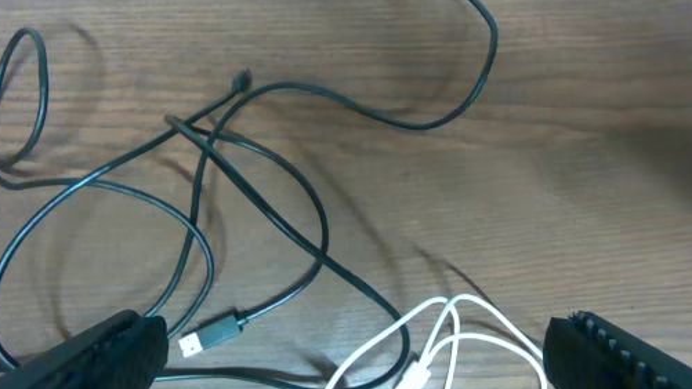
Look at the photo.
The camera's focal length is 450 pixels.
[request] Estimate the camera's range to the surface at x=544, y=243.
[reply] Roughly 325 mm.
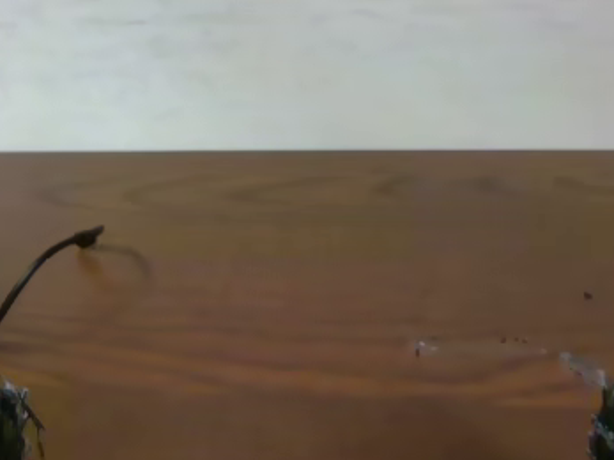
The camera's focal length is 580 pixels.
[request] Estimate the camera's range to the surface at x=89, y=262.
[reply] Roughly 439 mm.
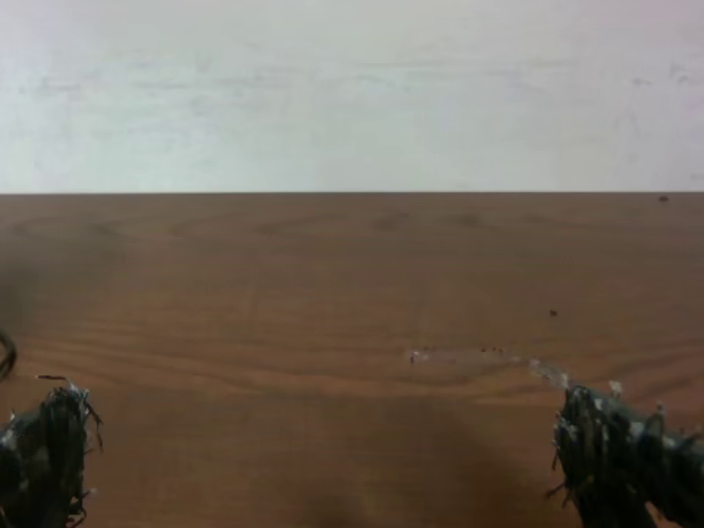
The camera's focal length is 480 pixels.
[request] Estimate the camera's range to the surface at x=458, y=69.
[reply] Roughly 514 mm.
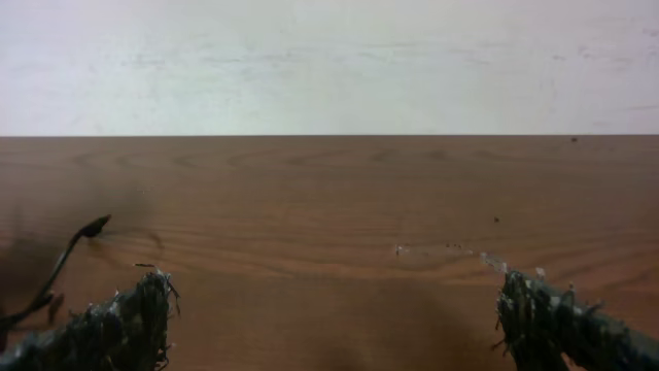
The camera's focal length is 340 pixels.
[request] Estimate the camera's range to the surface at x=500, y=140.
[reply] Roughly 545 mm.
